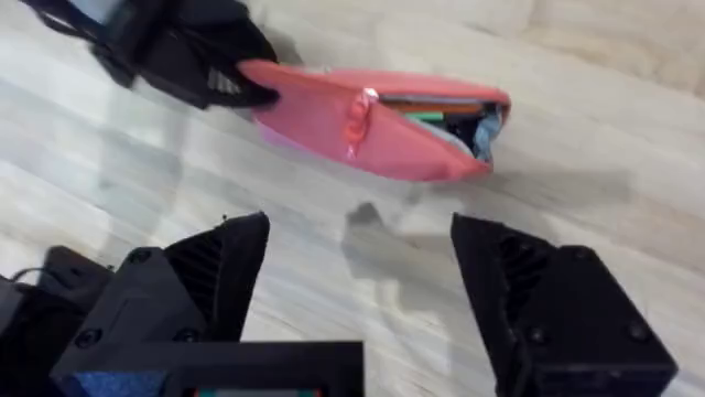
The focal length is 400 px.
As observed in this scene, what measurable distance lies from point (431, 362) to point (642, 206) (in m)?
0.231

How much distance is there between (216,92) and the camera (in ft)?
1.049

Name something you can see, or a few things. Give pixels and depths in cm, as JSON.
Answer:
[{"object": "small elongated pink-red fabric pouch", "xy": [373, 121], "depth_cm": 30.7}, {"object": "slim pens", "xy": [423, 108], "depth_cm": 31.4}]

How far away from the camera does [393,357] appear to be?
39.0 cm

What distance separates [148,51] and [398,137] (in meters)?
0.198

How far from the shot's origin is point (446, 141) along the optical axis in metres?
0.298

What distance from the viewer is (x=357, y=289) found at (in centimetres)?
39.7

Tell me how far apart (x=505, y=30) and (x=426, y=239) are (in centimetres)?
20.5

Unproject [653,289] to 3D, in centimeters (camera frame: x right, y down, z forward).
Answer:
(25.0, 8.2, 34.0)

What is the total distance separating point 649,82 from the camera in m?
0.341

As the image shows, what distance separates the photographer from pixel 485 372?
0.372 metres

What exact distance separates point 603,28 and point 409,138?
208mm

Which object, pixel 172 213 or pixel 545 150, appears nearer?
pixel 545 150

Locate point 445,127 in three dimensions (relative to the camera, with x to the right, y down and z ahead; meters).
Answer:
(0.073, -0.054, 0.333)

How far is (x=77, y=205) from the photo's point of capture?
18.46 inches

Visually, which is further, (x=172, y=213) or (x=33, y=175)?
(x=33, y=175)

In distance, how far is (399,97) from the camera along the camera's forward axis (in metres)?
0.300

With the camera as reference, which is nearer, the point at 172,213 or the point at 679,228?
the point at 679,228
